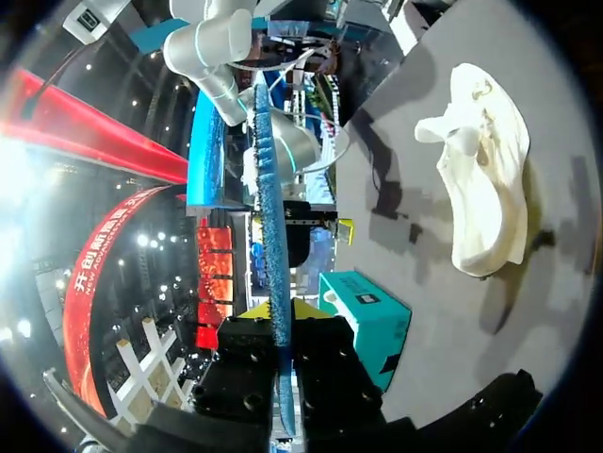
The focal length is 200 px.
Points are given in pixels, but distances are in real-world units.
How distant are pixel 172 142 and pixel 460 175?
6.21m

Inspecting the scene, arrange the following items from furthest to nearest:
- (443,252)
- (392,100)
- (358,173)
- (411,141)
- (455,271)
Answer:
1. (358,173)
2. (392,100)
3. (411,141)
4. (443,252)
5. (455,271)

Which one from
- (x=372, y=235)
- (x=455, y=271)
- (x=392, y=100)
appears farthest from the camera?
(x=372, y=235)

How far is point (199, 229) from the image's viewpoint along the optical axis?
19.439ft

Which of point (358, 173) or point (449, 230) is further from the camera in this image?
point (358, 173)

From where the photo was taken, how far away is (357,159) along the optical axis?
68.9cm

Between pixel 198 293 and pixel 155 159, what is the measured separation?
4557 millimetres

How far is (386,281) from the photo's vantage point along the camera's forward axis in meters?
0.50

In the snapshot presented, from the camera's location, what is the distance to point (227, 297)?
19.864 ft

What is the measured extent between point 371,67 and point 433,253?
7.366 feet

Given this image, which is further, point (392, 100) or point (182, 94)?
point (182, 94)

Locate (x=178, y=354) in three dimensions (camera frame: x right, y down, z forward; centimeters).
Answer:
(-371.6, 408.2, 455.8)

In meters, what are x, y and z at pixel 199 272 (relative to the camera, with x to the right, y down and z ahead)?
(-3.170, 1.526, 5.929)

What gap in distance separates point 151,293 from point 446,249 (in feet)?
19.21

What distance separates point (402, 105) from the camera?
370 mm

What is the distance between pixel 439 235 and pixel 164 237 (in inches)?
231.52

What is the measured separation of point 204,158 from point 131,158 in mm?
2075

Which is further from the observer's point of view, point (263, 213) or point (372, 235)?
point (372, 235)

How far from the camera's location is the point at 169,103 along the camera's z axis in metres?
3.98

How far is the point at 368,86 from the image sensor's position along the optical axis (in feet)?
5.56

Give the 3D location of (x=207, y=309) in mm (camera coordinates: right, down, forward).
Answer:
(-2979, 2824, 5910)

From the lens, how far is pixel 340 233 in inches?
9.80

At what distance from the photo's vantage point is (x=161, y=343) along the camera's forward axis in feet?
12.20
